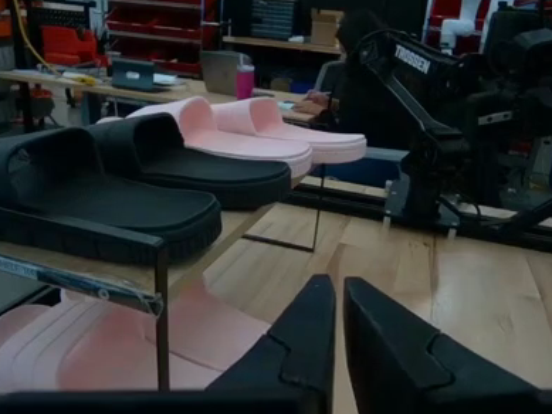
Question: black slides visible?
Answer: Yes.

